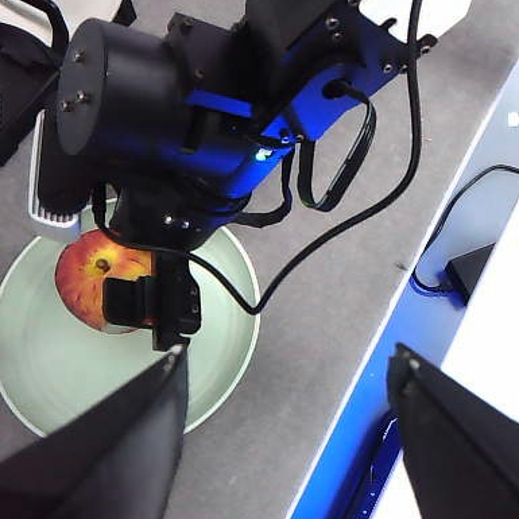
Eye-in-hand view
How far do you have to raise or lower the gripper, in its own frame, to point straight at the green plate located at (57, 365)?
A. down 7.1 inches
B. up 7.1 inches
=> A
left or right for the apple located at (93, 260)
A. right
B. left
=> B
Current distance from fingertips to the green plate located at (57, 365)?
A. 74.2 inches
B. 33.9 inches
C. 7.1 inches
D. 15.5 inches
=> D
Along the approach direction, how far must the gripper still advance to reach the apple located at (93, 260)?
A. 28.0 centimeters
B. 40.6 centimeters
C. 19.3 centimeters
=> A
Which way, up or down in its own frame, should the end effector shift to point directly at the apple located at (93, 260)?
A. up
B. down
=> B
